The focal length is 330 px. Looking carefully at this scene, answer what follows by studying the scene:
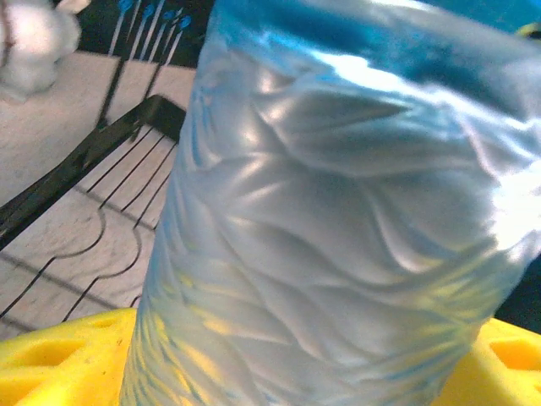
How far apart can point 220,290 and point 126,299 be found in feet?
0.869

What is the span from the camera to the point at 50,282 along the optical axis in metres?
0.263

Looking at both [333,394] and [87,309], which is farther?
[87,309]

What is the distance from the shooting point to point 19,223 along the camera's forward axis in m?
0.259

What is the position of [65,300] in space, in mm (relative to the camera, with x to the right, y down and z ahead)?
(-164, 79, 261)

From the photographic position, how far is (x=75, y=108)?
1.323 feet

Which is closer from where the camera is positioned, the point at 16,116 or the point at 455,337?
the point at 455,337

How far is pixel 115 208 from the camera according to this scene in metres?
0.343

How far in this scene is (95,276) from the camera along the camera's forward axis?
28.7 centimetres

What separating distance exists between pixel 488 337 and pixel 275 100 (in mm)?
66

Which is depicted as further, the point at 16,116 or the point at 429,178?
the point at 16,116

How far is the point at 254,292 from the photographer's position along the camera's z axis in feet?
0.202

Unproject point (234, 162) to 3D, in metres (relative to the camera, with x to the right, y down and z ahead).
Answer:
(-0.007, -0.008, 0.064)

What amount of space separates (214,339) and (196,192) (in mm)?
29

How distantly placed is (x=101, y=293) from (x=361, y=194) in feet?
0.938

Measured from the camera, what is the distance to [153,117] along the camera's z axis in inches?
16.41

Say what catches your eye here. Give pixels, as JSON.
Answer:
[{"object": "clear cup", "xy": [338, 220]}]

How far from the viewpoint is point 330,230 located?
0.059m
